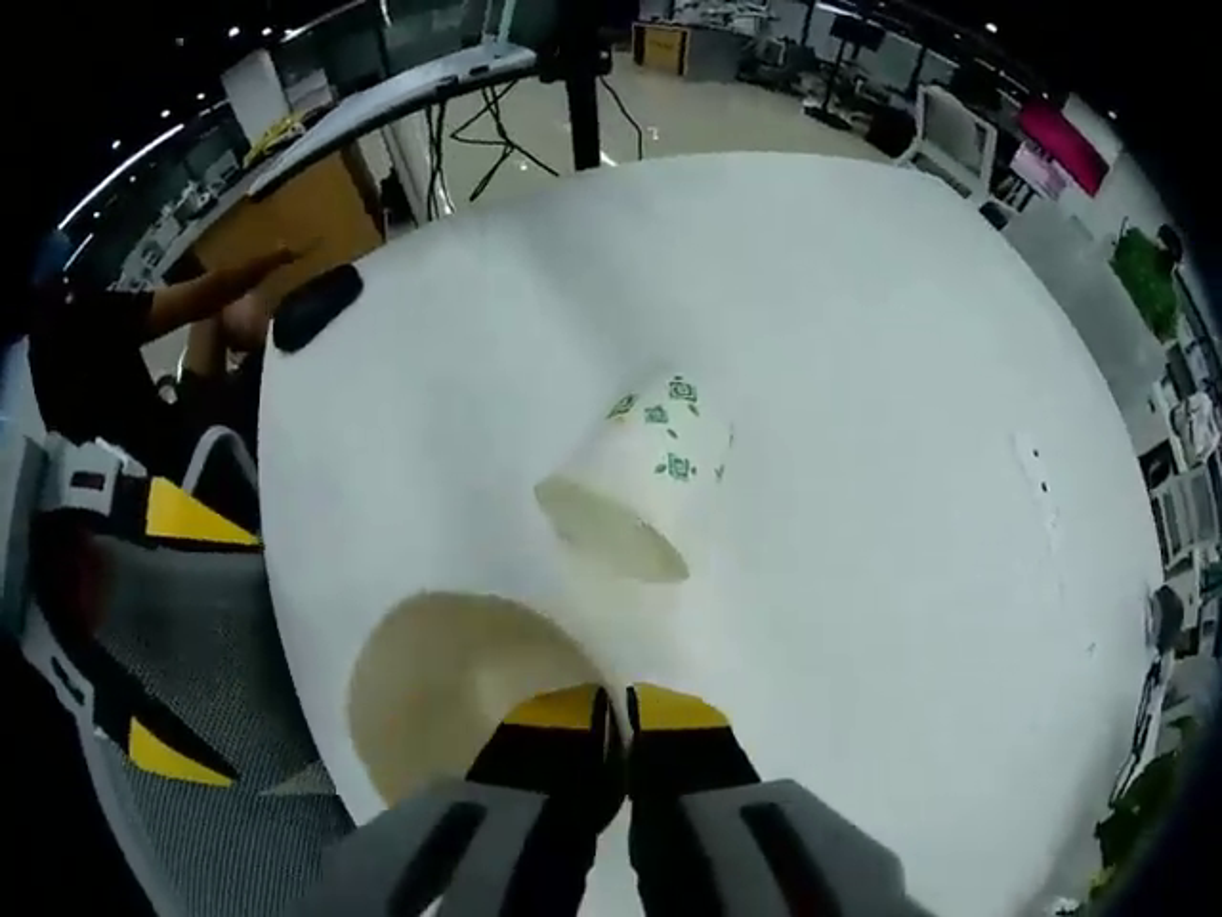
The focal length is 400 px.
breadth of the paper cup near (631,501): 5.7 cm
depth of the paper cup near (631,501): 13.7 cm
